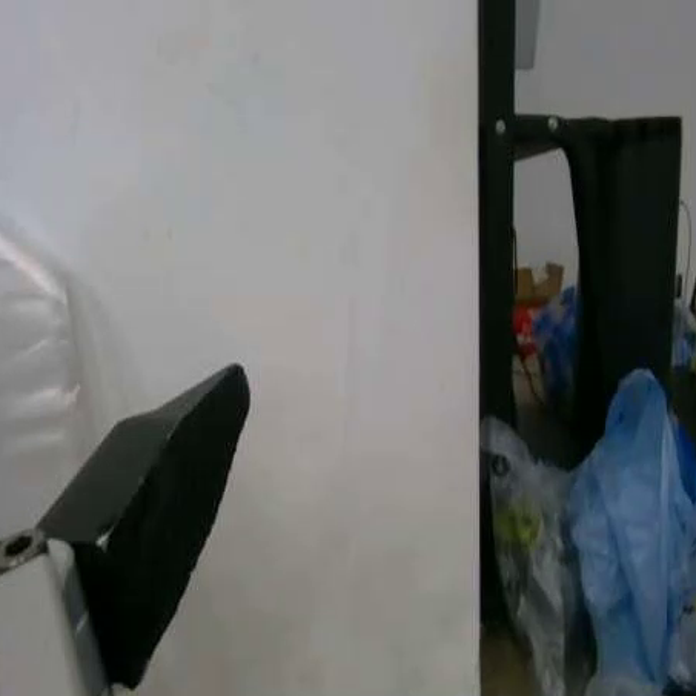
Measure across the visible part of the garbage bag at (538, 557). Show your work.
Real span ≈ 9.3 cm
Opposite edges: (499, 563), (566, 554)
Apparent span = sqrt((566 - 499)^2 + (563 - 554)^2) = 68 px
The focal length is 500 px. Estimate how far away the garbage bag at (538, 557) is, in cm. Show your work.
Distance from the camera = focal length * real span / apparent span = 500 * 9.3 / 68 = 68.4 cm
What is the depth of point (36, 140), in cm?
36.7
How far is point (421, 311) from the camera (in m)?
0.435
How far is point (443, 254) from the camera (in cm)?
42.6
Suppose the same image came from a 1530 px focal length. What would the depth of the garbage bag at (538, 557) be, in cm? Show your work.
Distance from the camera = focal length * real span / apparent span = 1530 * 9.3 / 68 = 209.3 cm
